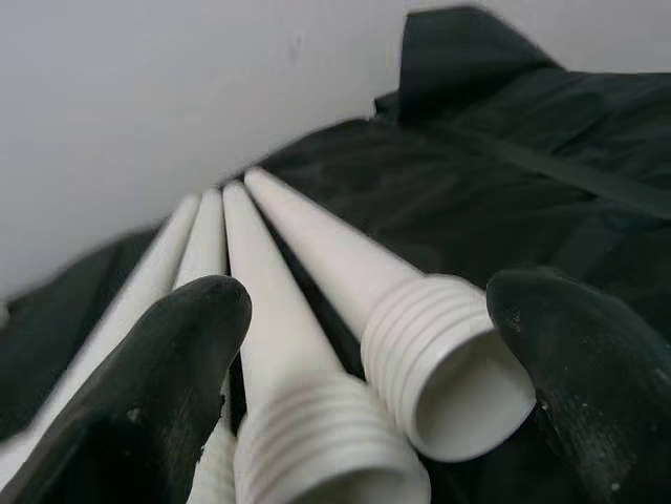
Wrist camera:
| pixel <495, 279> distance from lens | 9.8 cm |
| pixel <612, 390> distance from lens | 6.2 cm |
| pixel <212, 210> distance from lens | 34.9 cm |
